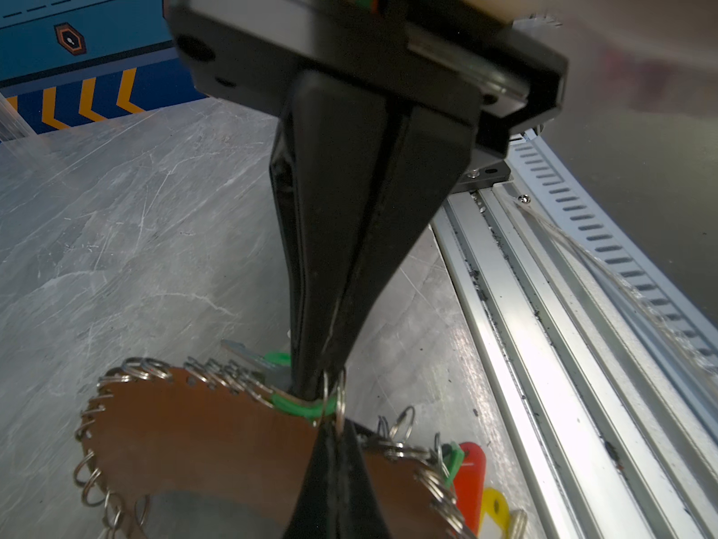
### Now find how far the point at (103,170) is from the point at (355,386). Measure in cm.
Somewhere around 45.9 cm.

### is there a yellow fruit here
no

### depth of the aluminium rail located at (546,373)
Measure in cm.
About 19.1 cm from the camera.

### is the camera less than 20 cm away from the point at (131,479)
yes

